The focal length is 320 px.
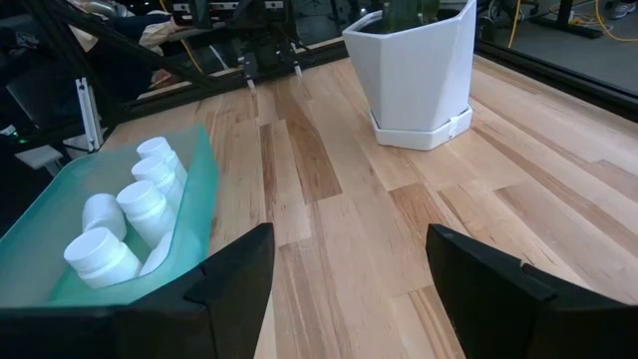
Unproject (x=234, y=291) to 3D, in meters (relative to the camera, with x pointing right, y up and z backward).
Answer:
(-0.019, -0.024, -0.070)

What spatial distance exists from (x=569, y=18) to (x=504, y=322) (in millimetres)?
3757

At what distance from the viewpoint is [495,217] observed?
28.5 centimetres

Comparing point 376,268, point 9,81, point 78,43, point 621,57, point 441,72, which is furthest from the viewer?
point 621,57

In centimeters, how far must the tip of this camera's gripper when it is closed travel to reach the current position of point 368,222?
20.9

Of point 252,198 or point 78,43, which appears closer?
point 252,198

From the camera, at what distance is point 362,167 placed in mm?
388

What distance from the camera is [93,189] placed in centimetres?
42.7

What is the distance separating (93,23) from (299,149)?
49.3 centimetres

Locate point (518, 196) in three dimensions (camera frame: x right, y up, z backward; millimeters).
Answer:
(181, -16, -298)

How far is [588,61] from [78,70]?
9.355 ft

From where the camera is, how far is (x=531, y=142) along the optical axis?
355mm

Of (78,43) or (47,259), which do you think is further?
(78,43)

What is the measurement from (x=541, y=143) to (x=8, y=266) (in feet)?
1.804

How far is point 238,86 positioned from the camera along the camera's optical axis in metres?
0.717

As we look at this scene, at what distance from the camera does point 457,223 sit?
0.289m

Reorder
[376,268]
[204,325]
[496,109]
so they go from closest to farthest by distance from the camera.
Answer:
1. [204,325]
2. [376,268]
3. [496,109]

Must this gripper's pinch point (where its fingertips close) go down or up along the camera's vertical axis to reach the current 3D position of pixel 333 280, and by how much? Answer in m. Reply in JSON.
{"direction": "down", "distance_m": 0.066}

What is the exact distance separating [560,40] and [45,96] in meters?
3.320

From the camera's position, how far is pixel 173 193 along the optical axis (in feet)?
1.193

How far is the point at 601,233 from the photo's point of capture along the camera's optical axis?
9.85 inches

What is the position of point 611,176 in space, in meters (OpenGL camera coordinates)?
(0.263, 0.004, -0.292)

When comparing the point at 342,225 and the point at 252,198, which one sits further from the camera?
the point at 252,198

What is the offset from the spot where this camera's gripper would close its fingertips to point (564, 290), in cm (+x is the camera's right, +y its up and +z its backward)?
(3.7, -0.3, 4.6)

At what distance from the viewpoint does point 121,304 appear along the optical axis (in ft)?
0.730

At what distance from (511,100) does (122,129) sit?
72.2 cm

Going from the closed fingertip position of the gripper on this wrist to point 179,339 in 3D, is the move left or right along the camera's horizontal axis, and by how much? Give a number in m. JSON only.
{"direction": "left", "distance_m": 0.032}
